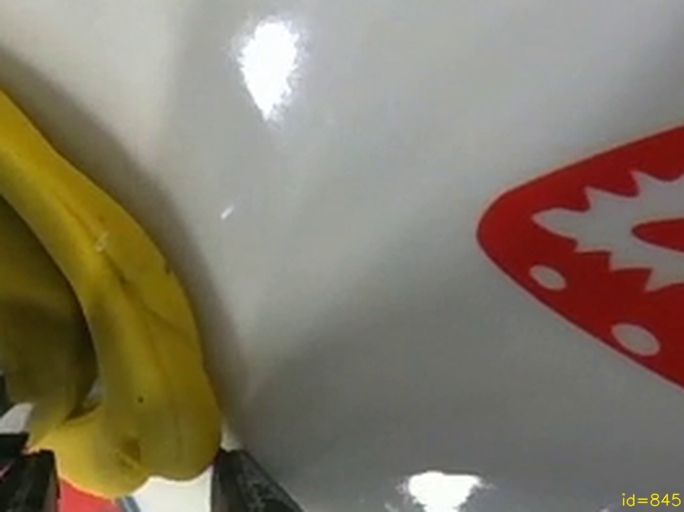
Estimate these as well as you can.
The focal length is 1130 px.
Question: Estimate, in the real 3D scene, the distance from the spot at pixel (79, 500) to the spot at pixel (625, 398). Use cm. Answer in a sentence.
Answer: The direct distance between the spot at pixel (79, 500) and the spot at pixel (625, 398) works out to 10.0 cm.

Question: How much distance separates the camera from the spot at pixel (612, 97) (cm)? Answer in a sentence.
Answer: From where the picture was taken, the spot at pixel (612, 97) is about 8.9 cm away.

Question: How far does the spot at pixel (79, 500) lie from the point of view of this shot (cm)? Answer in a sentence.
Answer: Judging by eye, the spot at pixel (79, 500) is 17.5 cm from the camera.

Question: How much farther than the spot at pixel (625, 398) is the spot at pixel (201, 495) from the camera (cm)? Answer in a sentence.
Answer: The distance from the camera to the spot at pixel (201, 495) minus the distance to the spot at pixel (625, 398) comes out to 4.9 cm.

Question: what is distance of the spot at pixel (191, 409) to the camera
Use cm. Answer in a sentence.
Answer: The camera is separated from the spot at pixel (191, 409) by 13.1 cm.

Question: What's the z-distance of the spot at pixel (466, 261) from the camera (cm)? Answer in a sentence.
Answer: The range from the camera to the spot at pixel (466, 261) is 10.5 cm.

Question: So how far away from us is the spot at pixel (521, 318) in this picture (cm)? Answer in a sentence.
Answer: The depth of the spot at pixel (521, 318) is 10.6 cm.

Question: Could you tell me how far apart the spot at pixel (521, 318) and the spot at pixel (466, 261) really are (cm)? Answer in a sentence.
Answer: The real-world distance between the spot at pixel (521, 318) and the spot at pixel (466, 261) is approximately 0.7 cm.

